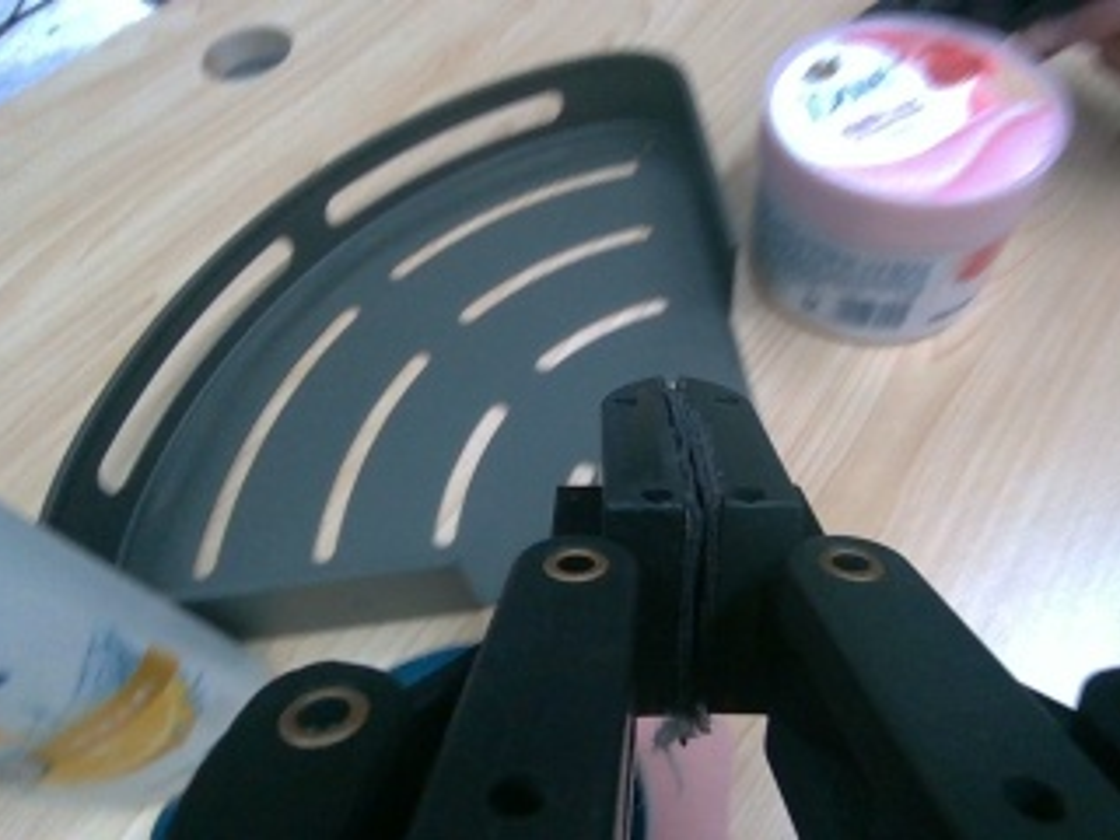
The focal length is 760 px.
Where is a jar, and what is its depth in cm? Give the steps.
Location: (911, 166)
Opposite edges: (767, 99), (1005, 240)
Size in pixels = √((1005 − 767)² + (240 − 99)²) = 277 px
Actual size ≈ 8.7 cm
Depth = focal length × actual size ÷ size in pixels = 760 × 8.7 ÷ 277 = 23.9 cm
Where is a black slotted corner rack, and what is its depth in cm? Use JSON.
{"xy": [386, 400], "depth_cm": 28.4}
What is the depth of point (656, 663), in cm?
8.3
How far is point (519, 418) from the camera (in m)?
0.276
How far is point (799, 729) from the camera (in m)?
0.074
